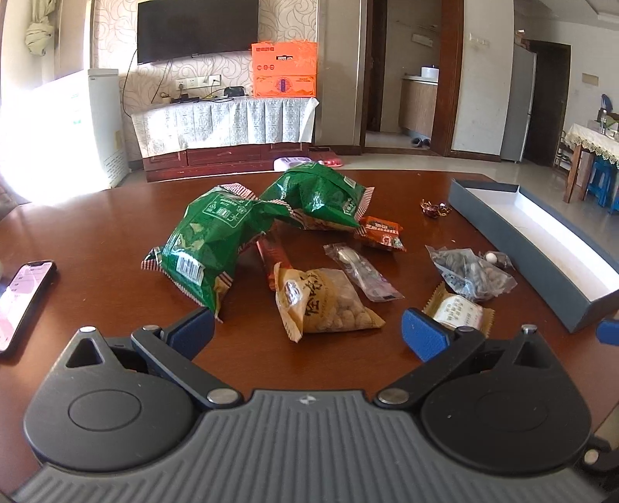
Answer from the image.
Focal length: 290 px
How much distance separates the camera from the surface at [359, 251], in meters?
0.311 m
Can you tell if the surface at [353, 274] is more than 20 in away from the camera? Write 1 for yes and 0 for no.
0
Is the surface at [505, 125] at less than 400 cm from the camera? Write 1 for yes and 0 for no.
1
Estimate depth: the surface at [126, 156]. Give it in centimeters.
186.1 cm
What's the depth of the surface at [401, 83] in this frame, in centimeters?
317.5 cm
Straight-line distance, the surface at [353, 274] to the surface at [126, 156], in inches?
90.2 in
